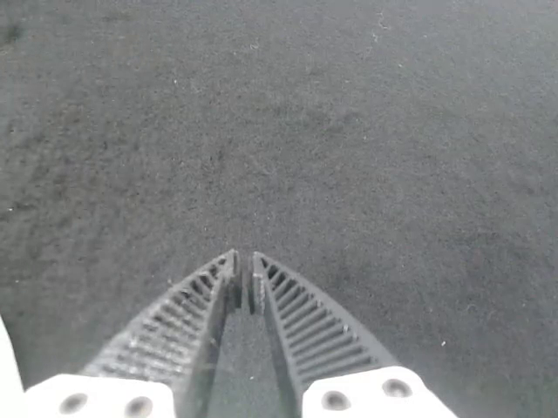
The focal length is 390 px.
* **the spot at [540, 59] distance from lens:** 274 millimetres
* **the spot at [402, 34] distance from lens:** 277 millimetres
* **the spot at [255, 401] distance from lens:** 159 millimetres
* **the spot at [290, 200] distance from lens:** 207 millimetres
